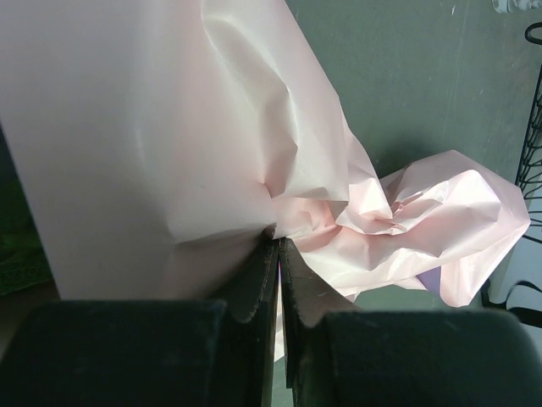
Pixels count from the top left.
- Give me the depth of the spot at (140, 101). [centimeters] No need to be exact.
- 9 cm.
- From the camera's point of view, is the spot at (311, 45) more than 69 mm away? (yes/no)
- Yes
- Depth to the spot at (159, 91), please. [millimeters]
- That's 95 mm.
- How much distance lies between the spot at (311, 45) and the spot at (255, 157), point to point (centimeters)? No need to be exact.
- It's about 8 cm.
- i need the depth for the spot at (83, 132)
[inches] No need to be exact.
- I'd say 4 in.
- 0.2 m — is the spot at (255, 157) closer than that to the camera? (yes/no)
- Yes
